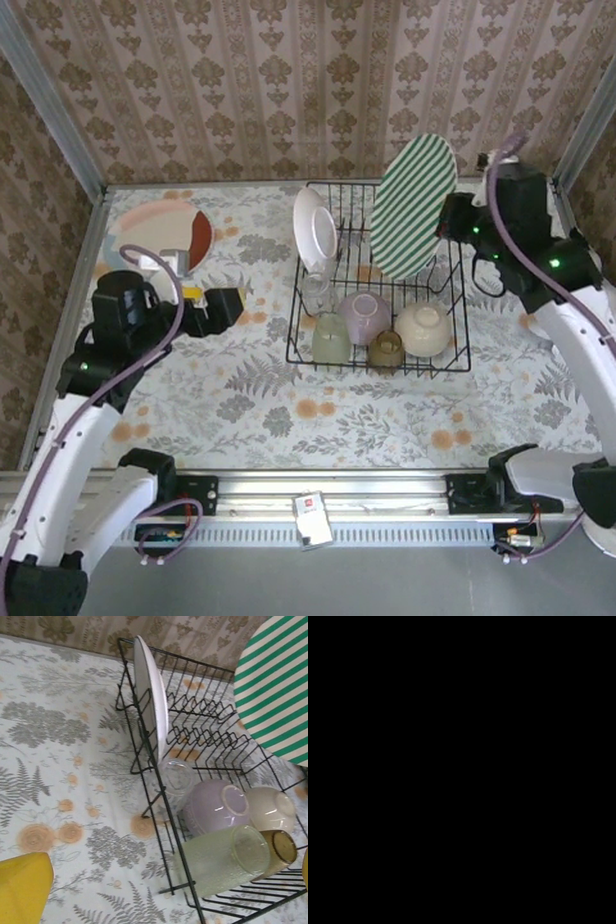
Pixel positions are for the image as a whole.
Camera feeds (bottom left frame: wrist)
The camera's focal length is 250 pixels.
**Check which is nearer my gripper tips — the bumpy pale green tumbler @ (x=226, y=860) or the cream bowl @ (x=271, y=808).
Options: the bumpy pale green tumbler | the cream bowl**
the bumpy pale green tumbler

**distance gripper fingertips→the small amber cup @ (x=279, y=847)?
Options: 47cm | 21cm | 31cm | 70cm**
31cm

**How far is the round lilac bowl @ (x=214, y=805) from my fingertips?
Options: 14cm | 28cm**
28cm

